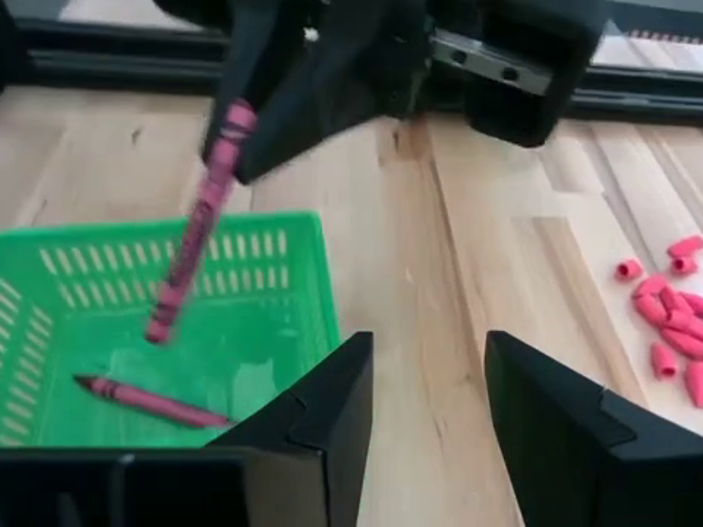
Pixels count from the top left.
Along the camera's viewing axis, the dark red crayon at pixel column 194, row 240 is 0.153 m out.
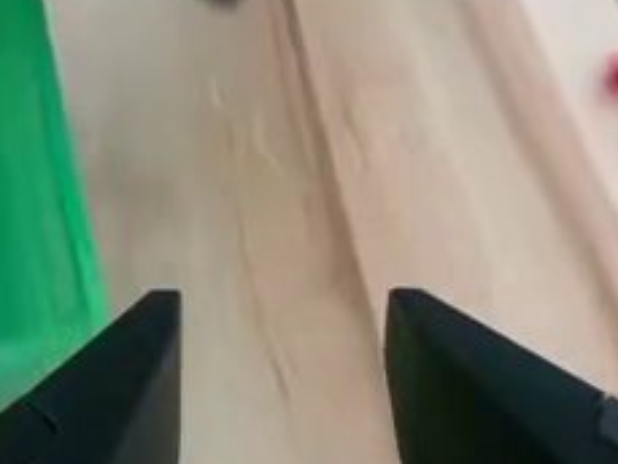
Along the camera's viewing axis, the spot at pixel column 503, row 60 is 0.330 m out.
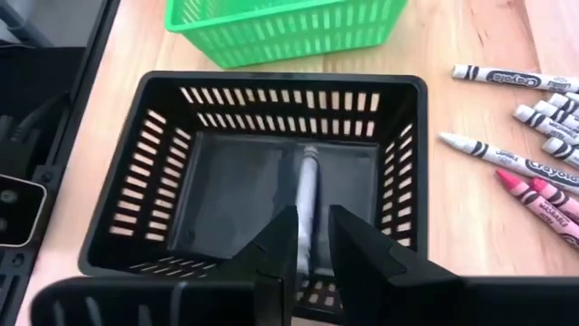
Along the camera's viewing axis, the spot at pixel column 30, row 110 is 0.224 m out.
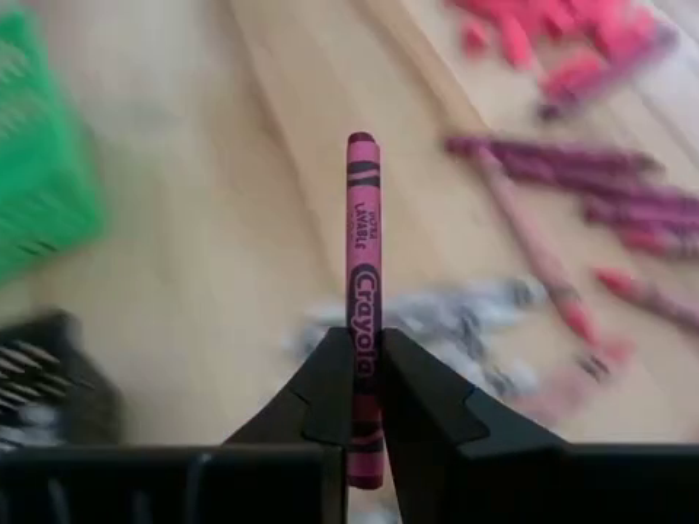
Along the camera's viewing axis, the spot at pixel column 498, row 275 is 0.193 m out.
